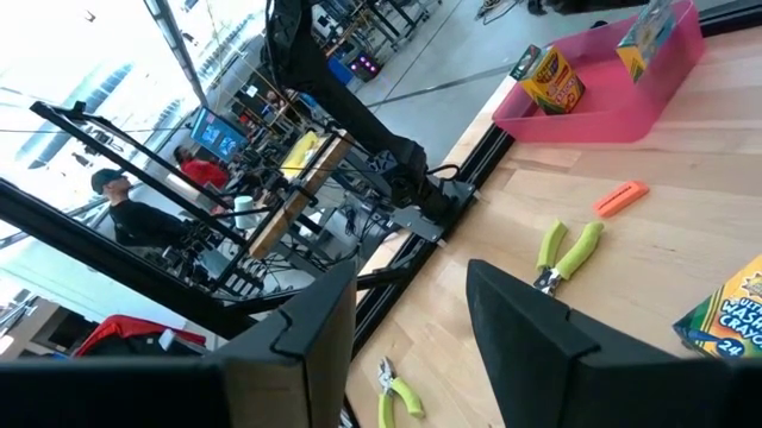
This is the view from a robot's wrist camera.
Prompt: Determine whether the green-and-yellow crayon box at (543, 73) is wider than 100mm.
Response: No.

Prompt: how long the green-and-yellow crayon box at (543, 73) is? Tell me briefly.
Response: It's about 119mm long.

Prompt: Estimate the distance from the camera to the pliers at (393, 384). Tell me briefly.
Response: It's 534mm away.

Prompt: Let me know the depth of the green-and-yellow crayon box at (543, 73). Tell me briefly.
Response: I'd say 595mm.

